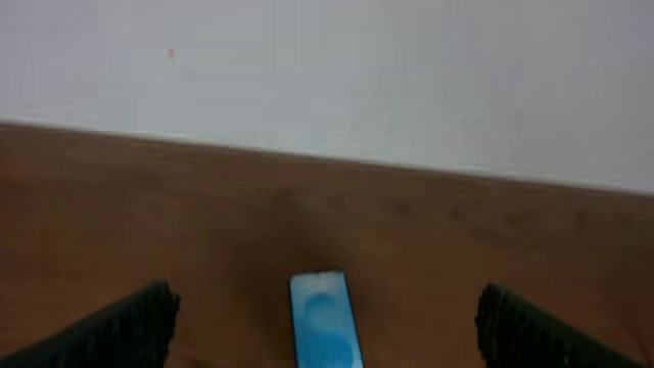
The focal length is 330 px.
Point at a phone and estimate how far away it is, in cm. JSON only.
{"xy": [325, 329], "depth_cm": 39.2}
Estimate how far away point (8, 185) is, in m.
0.477
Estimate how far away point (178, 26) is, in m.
0.444
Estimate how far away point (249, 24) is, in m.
0.442
